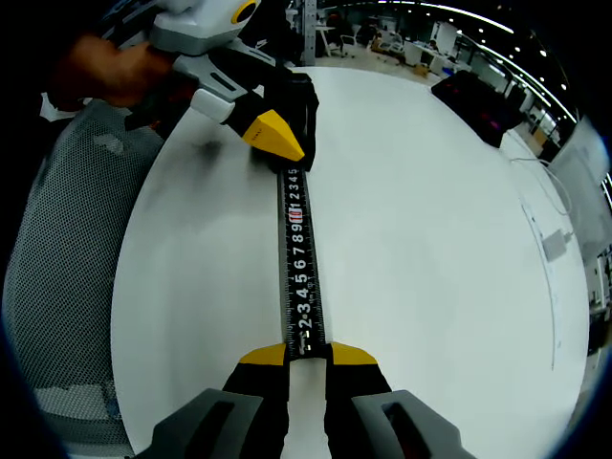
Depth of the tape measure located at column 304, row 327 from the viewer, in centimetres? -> 11.3 centimetres.
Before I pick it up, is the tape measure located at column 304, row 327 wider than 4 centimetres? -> No.
